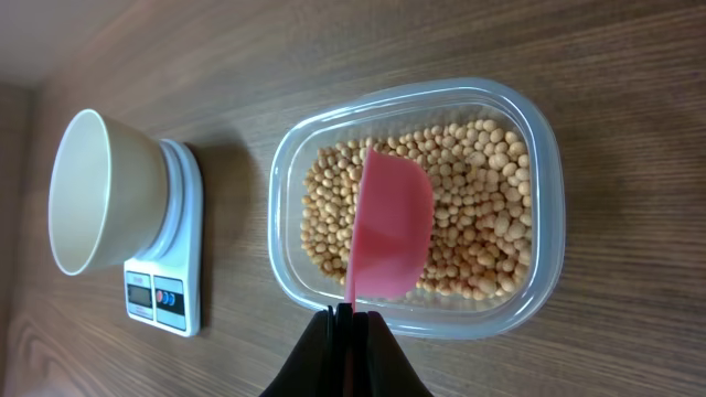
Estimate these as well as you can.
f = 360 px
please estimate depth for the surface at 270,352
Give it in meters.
~0.322 meters
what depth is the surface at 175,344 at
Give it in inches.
~16.4 inches
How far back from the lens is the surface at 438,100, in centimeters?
~17.6 centimeters
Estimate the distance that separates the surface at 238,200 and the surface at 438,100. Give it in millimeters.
~252 millimeters
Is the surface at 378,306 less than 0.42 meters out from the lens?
yes
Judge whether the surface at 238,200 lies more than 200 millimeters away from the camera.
yes
